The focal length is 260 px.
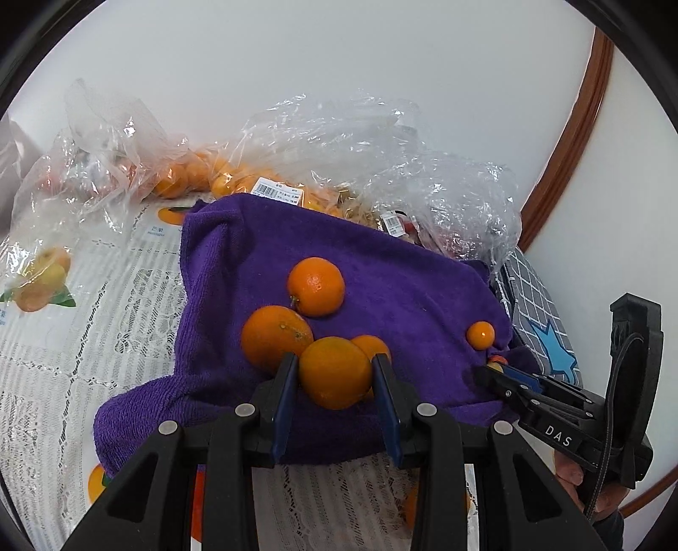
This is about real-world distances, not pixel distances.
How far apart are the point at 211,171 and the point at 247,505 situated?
0.319 meters

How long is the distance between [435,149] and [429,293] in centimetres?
30.0

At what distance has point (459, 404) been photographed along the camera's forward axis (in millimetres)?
184

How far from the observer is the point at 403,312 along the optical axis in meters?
0.246

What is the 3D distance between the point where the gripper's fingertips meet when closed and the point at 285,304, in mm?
75

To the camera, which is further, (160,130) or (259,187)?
(259,187)

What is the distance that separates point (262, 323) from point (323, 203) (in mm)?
202

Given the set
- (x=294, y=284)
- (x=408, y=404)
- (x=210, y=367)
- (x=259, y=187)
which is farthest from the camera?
(x=259, y=187)

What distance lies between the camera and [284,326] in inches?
5.39

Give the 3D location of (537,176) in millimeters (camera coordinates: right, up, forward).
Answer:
(546, 317, 489)

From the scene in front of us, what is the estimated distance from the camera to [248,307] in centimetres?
17.5

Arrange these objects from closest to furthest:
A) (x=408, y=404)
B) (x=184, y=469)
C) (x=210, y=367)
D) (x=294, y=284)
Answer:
(x=184, y=469)
(x=408, y=404)
(x=210, y=367)
(x=294, y=284)

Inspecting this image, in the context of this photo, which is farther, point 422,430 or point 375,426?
point 375,426

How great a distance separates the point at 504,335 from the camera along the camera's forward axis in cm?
26.0

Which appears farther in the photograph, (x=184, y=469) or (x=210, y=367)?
(x=210, y=367)

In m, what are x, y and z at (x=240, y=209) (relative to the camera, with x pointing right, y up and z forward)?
(-0.083, 0.074, 0.210)

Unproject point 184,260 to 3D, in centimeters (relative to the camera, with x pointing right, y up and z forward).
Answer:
(-10.5, 2.3, 16.0)

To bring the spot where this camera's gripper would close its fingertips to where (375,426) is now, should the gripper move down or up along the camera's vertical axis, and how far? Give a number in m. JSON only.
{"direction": "down", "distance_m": 0.029}

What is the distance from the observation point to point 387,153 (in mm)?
339

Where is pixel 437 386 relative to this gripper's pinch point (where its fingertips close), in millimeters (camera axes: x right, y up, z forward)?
(84, -41, 62)

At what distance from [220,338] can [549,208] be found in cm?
78.7

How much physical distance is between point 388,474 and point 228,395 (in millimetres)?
105

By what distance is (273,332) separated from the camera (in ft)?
0.435

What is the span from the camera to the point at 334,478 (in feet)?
0.384

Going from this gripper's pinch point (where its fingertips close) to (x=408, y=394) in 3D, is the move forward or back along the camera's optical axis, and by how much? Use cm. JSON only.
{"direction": "back", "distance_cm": 4.5}

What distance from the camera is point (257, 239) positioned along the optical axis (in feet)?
0.748

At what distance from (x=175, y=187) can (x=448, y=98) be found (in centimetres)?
45.1
